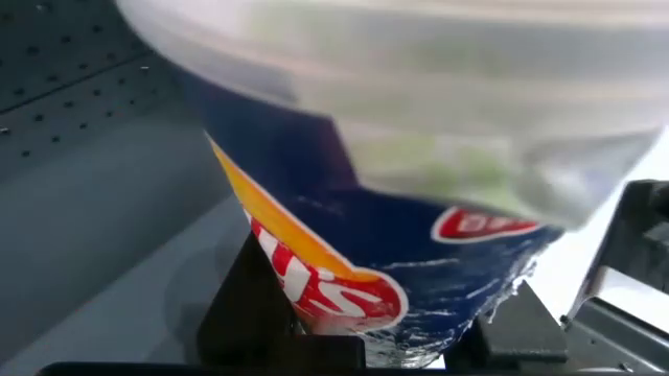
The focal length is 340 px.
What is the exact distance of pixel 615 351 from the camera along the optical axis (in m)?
0.380

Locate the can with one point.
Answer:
[419,240]

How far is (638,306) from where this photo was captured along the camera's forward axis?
0.379m

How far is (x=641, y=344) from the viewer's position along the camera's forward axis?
36.7 cm
